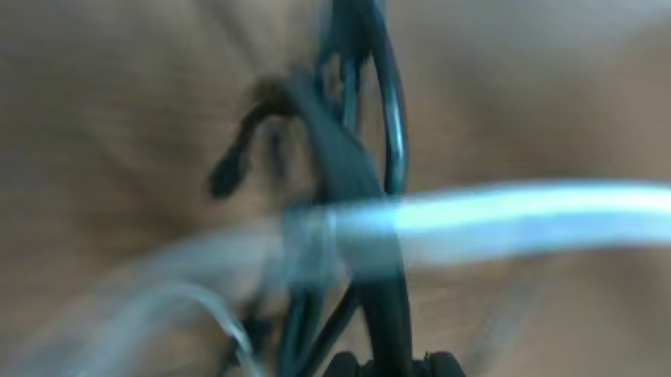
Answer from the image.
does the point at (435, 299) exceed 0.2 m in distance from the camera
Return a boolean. true
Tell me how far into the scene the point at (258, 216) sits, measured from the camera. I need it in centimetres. 24.0
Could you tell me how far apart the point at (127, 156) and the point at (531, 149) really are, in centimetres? 26.5
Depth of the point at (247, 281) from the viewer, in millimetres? 228
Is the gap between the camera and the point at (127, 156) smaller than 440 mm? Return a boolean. true
